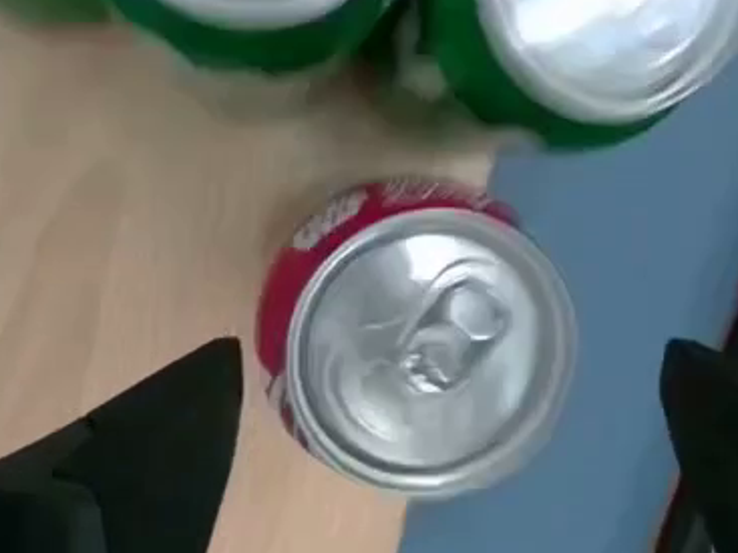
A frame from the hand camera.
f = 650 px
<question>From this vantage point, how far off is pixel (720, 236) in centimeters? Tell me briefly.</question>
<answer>31.4 centimeters.</answer>
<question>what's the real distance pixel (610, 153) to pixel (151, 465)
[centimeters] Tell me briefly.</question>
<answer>Straight line: 27.3 centimeters.</answer>
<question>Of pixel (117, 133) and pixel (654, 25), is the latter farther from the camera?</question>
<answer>No.</answer>
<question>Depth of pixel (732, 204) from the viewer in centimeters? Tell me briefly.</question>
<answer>Maybe 31.3 centimeters.</answer>
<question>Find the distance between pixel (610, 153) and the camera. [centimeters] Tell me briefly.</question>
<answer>Its depth is about 29.8 centimeters.</answer>
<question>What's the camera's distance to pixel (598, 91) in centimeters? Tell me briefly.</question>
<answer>Maybe 12.9 centimeters.</answer>
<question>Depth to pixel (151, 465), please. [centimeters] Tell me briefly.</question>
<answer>Estimated at 7.7 centimeters.</answer>
